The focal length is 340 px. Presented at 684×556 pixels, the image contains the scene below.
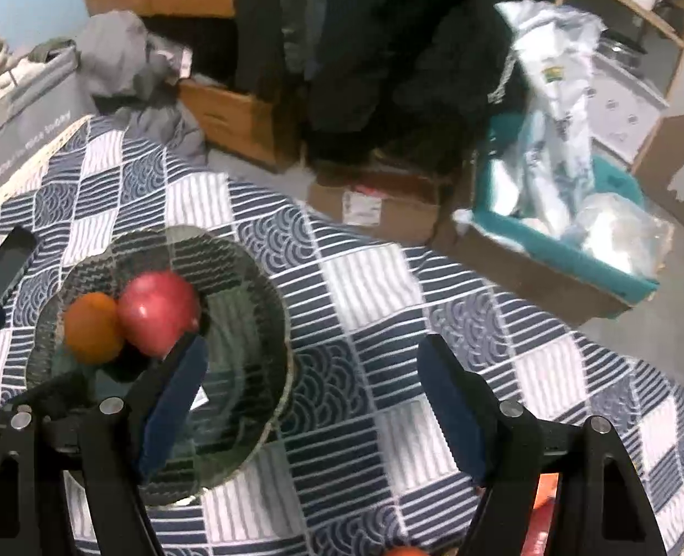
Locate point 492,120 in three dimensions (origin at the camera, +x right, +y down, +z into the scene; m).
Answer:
(0.261, -0.259, 0.494)

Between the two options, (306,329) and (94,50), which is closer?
(306,329)

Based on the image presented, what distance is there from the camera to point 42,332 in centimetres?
23.0

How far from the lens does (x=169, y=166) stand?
13.99 inches

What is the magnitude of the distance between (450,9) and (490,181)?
268 mm

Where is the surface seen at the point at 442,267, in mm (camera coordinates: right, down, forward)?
(96, -9, 317)

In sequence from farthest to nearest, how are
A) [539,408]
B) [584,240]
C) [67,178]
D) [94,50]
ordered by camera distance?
[94,50]
[584,240]
[67,178]
[539,408]

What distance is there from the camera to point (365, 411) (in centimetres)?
24.3

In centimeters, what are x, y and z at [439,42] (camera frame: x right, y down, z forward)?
(16.5, -36.7, 43.5)

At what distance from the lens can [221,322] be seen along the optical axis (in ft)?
0.97

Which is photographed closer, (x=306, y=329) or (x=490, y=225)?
(x=306, y=329)

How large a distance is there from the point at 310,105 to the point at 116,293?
0.40 metres

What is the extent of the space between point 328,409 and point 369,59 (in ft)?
1.46

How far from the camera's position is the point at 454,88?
0.46m

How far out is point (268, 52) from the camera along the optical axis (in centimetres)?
48.2

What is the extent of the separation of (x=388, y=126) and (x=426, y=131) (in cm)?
7.4

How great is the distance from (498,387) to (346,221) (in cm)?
48.4

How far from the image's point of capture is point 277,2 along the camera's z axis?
1.327ft

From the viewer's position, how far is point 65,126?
1.286 ft

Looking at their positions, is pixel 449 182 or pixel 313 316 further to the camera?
pixel 449 182

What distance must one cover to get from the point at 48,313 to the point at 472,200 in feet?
1.79

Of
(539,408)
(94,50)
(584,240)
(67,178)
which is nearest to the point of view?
(539,408)

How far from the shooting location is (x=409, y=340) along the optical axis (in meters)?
0.28
